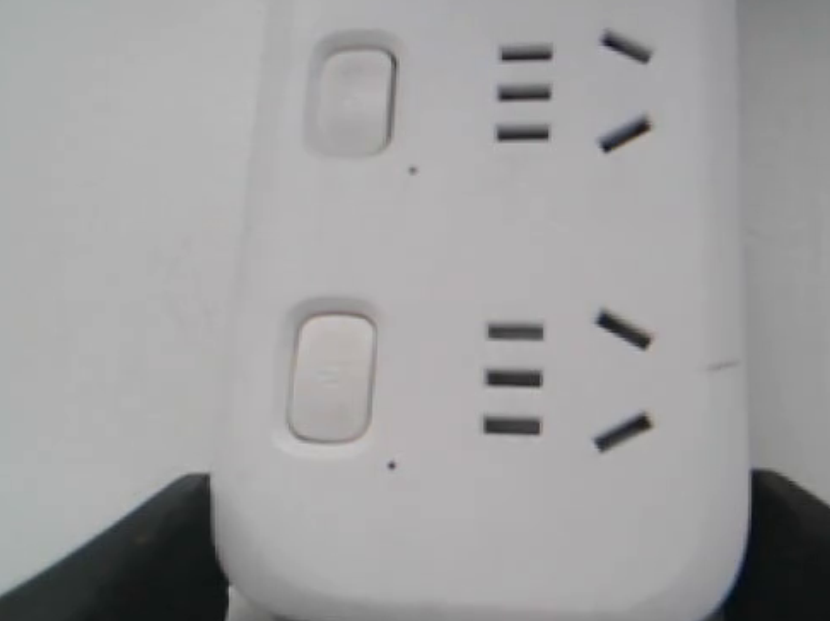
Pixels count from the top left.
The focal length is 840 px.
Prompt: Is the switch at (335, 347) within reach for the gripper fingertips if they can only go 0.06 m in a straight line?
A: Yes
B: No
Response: A: Yes

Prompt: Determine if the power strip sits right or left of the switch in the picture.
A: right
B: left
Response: A: right

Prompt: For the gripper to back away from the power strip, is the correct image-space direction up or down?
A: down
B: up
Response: A: down

